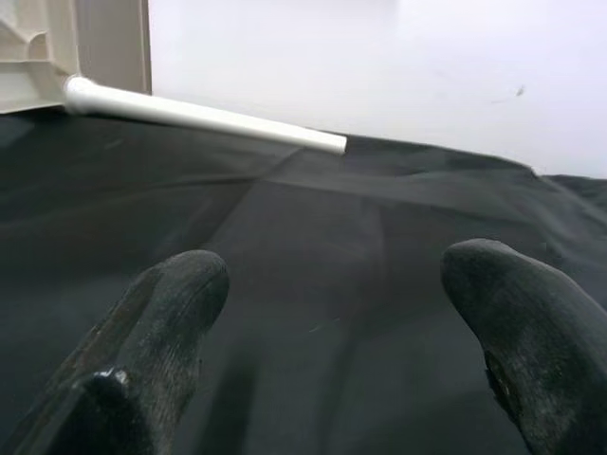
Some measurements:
From the viewpoint of this photo, the spot at pixel (365, 90) is 537 mm away.
The distance between the lens and the spot at pixel (248, 221) is 256 mm.
The estimated distance from the spot at pixel (519, 283) to the spot at pixel (531, 26) is 556 mm.
